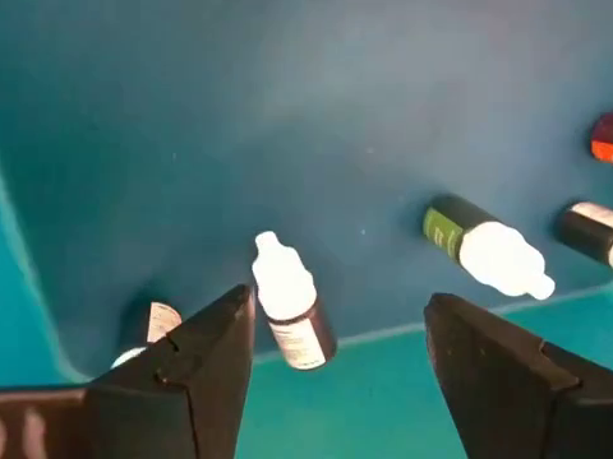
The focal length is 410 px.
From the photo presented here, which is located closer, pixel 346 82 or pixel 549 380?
pixel 549 380

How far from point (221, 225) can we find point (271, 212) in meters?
0.016

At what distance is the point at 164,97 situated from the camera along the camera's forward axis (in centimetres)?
11.0

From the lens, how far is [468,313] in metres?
0.089

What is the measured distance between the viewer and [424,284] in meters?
0.158

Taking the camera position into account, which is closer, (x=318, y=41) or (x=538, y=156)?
(x=318, y=41)

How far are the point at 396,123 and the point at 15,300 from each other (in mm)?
122

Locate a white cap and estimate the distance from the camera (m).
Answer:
(289, 306), 0.122 m

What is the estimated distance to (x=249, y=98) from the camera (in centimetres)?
11.6

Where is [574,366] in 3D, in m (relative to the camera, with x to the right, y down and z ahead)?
(0.043, 0.022, 0.066)

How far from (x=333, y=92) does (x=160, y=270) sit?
2.99 inches

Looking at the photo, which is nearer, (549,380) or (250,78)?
(549,380)

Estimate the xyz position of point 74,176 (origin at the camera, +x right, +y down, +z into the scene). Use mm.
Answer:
(-63, -14, 112)

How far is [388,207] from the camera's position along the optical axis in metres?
0.141

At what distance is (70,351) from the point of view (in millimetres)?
132

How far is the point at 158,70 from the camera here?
0.108 m

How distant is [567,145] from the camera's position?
150 millimetres

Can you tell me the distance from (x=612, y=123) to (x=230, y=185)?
13.5 cm
